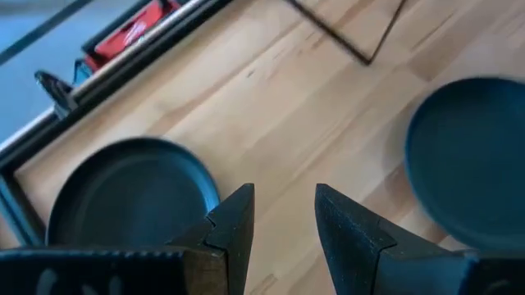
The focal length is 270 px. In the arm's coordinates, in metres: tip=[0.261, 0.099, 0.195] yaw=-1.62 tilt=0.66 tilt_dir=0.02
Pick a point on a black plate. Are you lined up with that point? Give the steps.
Black plate: at (471, 160)
Spot straight below the gripper: (283, 220)
Error right in the image ≈ 0.217 m
Error up in the image ≈ 0.064 m
Image right, in the arm's axes = (cos(yaw), sin(yaw)) = (cos(-1.62), sin(-1.62)) = (-0.049, -0.999)
Image up, in the arm's axes = (-sin(yaw), cos(yaw)) = (0.999, -0.049)
Move = error right × image right + error up × image up = 0.217 × (-0.049, -0.999) + 0.064 × (0.999, -0.049) = (0.053, -0.220) m
Goal = tip + move = (0.261, 0.099) + (0.053, -0.220) = (0.314, -0.121) m
Distance to move = √(0.053² + (-0.220)²) = 0.226 m
Lined up (within 0.02 m)? 0.226 ≥ 0.02, so no
